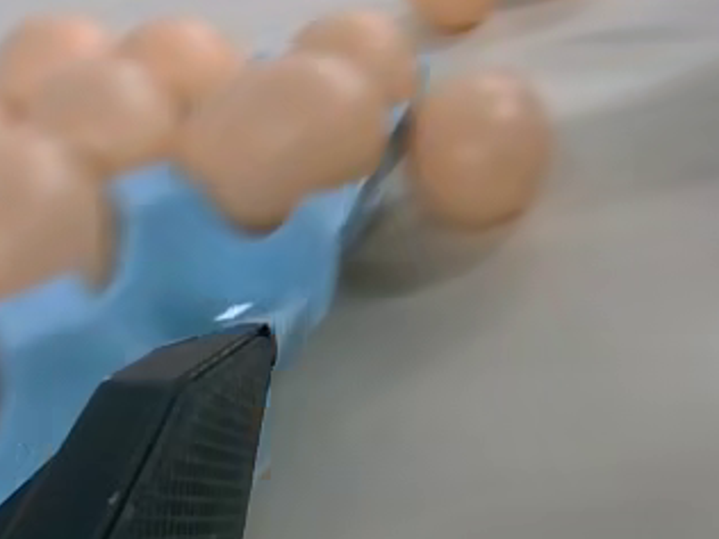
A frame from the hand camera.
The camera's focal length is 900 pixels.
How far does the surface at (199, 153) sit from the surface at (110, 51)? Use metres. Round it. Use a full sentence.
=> The segment joining the surface at (110, 51) and the surface at (199, 153) has a length of 0.08m.
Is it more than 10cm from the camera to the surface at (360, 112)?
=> yep
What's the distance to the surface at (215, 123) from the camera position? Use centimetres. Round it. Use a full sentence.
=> The z-distance from the camera to the surface at (215, 123) is 23cm.
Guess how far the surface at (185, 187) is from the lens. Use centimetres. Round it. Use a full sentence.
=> The camera is separated from the surface at (185, 187) by 22cm.
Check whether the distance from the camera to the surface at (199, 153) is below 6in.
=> nope
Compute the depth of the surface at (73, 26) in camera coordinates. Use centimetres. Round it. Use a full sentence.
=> The distance from the camera to the surface at (73, 26) is 29cm.
